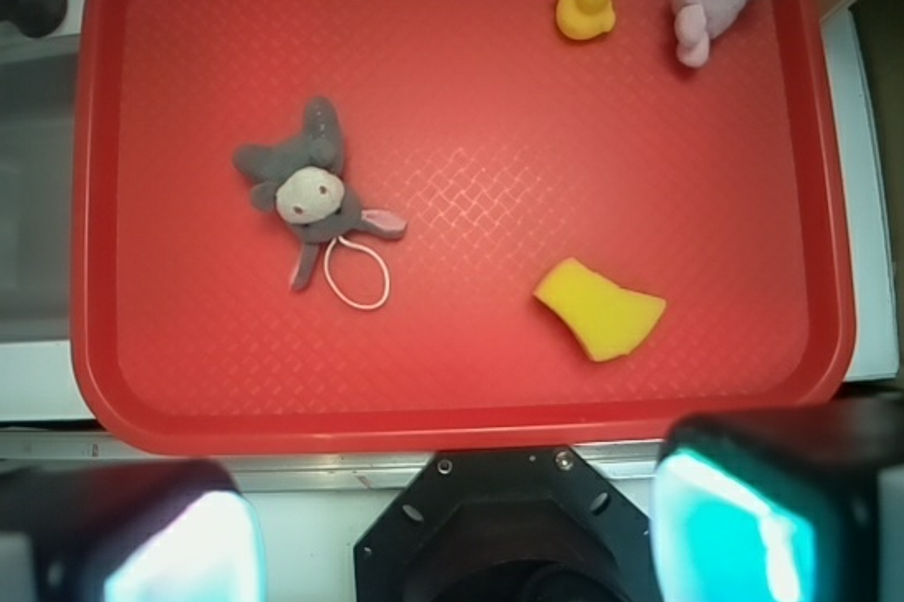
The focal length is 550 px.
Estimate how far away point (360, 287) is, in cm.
28.1
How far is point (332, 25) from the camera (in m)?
0.289
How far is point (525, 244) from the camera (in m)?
0.285
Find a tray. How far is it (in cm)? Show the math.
Position in the image: (441, 147)
Opposite edges: (76, 180), (838, 169)
Apparent span = √((838 - 76)² + (180 - 169)²) = 762 px
True span ≈ 40.0 cm
Depth = focal length · true span / apparent span = 550 · 40.0 / 762 = 28.9 cm
